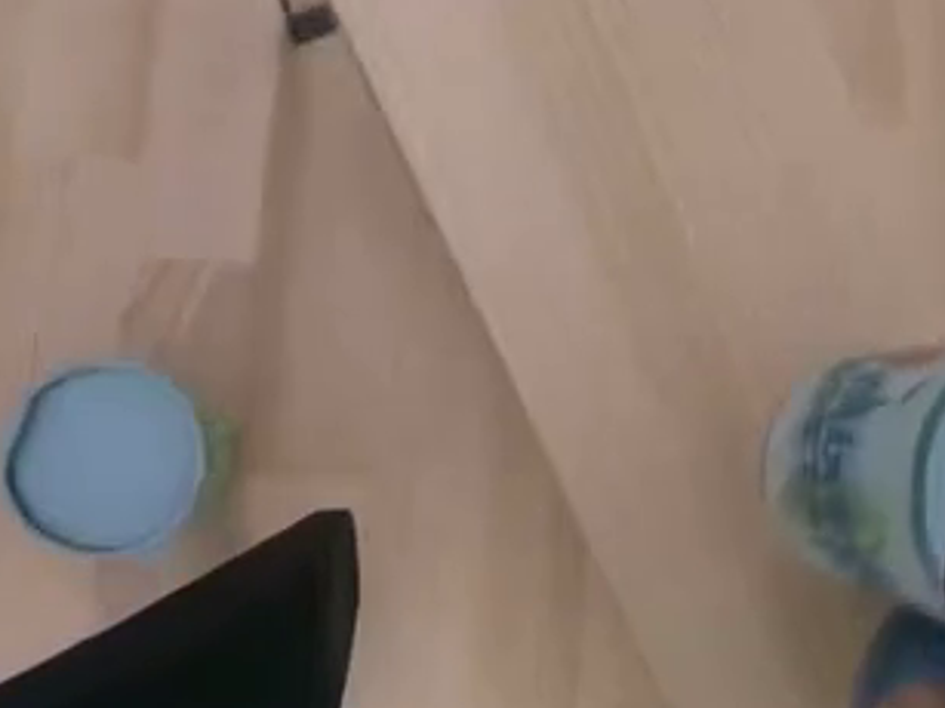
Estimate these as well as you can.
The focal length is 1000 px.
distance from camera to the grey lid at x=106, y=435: 0.323m.
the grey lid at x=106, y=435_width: 0.062m.
